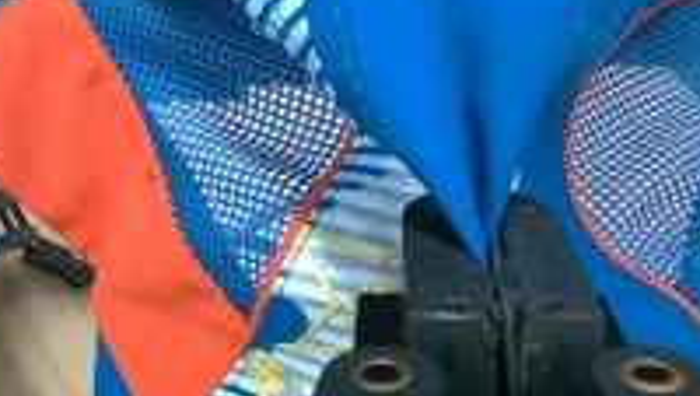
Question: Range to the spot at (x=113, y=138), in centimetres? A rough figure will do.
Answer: 14 centimetres

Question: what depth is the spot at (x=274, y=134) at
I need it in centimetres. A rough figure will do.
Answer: 13 centimetres

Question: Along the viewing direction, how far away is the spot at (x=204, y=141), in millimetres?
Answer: 133 millimetres

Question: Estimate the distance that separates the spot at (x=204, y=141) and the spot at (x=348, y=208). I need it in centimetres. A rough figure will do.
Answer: 3 centimetres

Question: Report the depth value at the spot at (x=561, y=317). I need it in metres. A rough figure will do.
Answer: 0.08 metres

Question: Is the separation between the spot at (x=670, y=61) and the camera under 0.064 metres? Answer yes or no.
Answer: no

